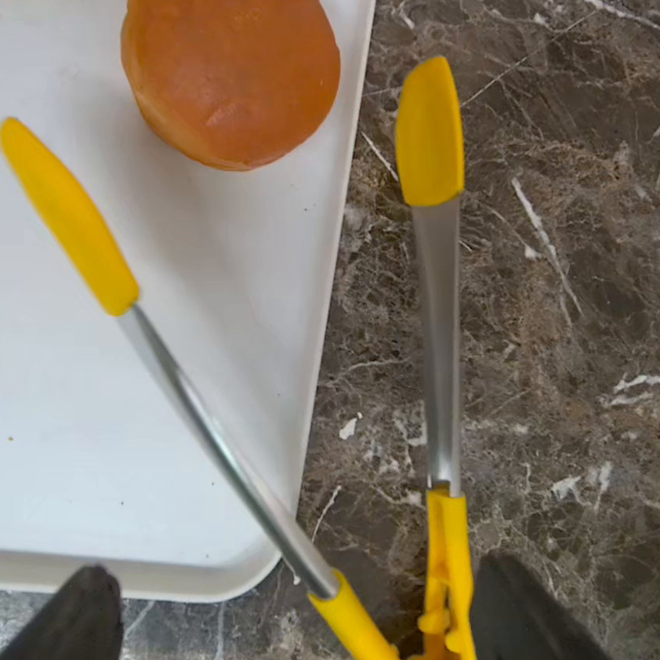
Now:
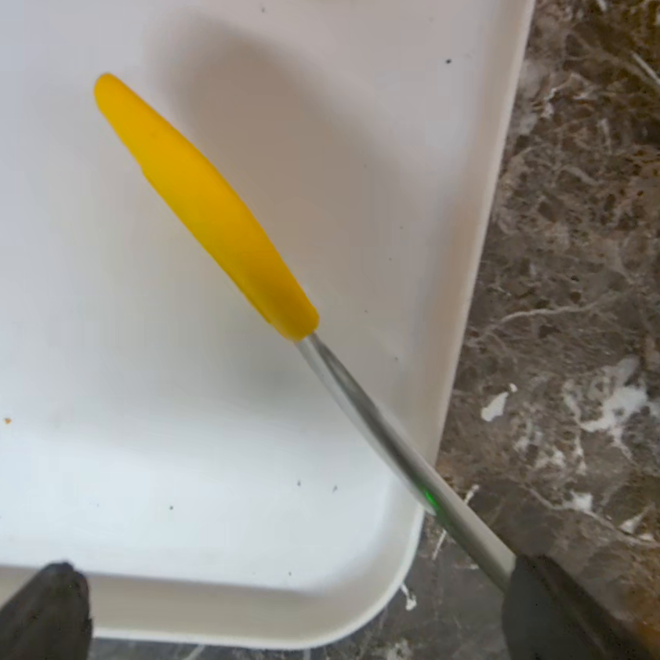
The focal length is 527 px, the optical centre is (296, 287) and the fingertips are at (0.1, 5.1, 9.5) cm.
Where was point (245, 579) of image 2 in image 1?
[174, 558]
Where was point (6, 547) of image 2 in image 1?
[0, 532]
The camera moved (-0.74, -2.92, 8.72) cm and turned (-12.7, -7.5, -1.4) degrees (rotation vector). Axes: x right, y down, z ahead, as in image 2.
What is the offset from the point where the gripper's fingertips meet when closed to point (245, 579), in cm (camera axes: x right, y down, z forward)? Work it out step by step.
In image 1: (174, 558)
Lens distortion: small
Corrected for the turn = (174, 558) rotated by (12.7, 7.5, 1.4) degrees = (247, 418)
Parallax in y = 418 - 579 = -161 px
Pixels from centre = 418 - 287 = 131 px
Depth = (focal length * move down - pixels from centre * move ahead) / parallax = (527 * (-2.92) - 131 * 8.72) / (-161) = (-1538.84 - 1142.32) / (-161) = -2681.16 / (-161) = 16.7 cm
Right of the camera ≈ -1.6 cm
Down from the camera ≈ 8.7 cm
Offset = (right, down, depth) - fingertips = (-1.6, 8.7, 16.7) - (0.1, 5.1, 9.5) = (-1.7, 3.6, 7.2) cm
Would closing now pinch that exact spot? no
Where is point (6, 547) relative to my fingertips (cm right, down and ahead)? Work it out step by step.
In image 1: (0, 532)
Lens distortion: small
Corrected for the turn = (0, 532) rotated by (12.7, 7.5, 1.4) degrees = (98, 386)
Parallax in y = 386 - 547 = -161 px
Pixels from centre = 386 - 287 = 99 px
Depth = (focal length * move down - pixels from centre * move ahead) / parallax = (527 * (-2.92) - 99 * 8.72) / (-161) = (-1538.84 - 863.28) / (-161) = -2402.12 / (-161) = 14.9 cm
Right of the camera ≈ -8.2 cm
Down from the camera ≈ 6.9 cm
Offset = (right, down, depth) - fingertips = (-8.2, 6.9, 14.9) - (0.1, 5.1, 9.5) = (-8.3, 1.8, 5.4) cm
Would closing now pinch that exact spot? no
